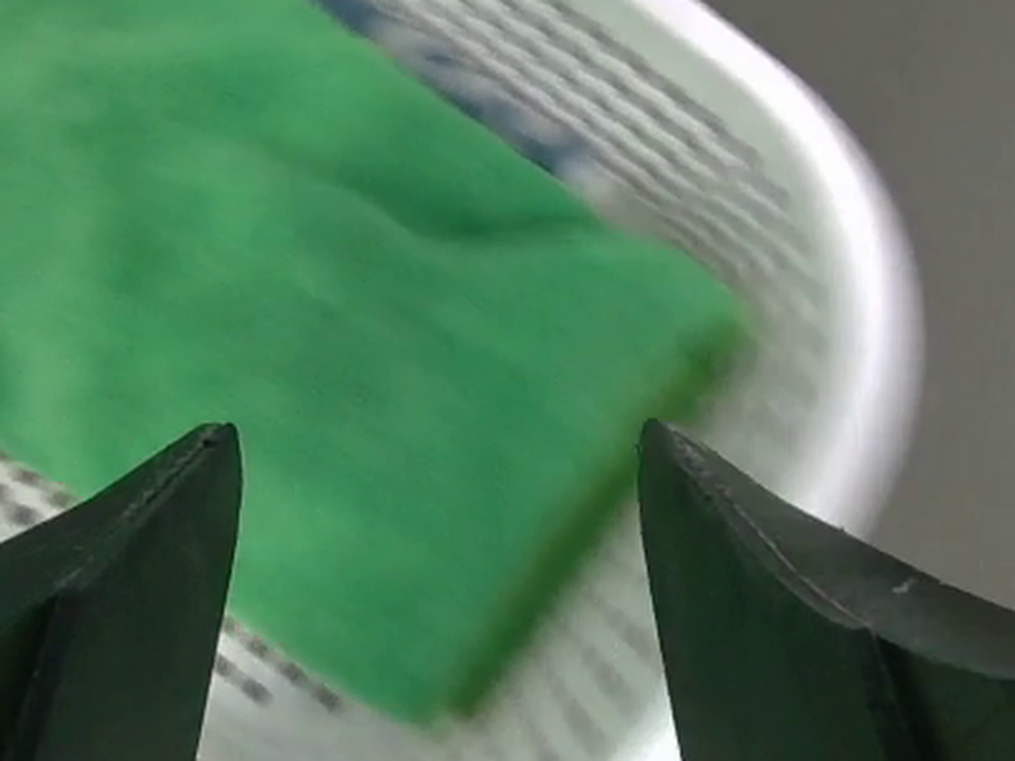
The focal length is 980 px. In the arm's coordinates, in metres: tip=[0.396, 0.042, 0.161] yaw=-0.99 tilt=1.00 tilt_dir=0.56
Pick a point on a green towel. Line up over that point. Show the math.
Green towel: at (21, 119)
Going straight down, the gripper lands at: (409, 440)
Offset right in the image: about -0.102 m
Offset up in the image: about 0.084 m
Image right, in the arm's axes = (cos(yaw), sin(yaw)) = (cos(-0.99), sin(-0.99)) = (0.549, -0.836)
Image up, in the arm's axes = (-sin(yaw), cos(yaw)) = (0.836, 0.549)
Move = offset right * image right + offset up * image up = -0.102 * (0.549, -0.836) + 0.084 * (0.836, 0.549) = (0.014, 0.131) m
New position = tip + move = (0.396, 0.042) + (0.014, 0.131) = (0.410, 0.173) m
Distance to move = sqrt(0.014^2 + 0.131^2) = 0.132 m
Lined up already (within 0.02 m)? 0.132 >= 0.02, so no
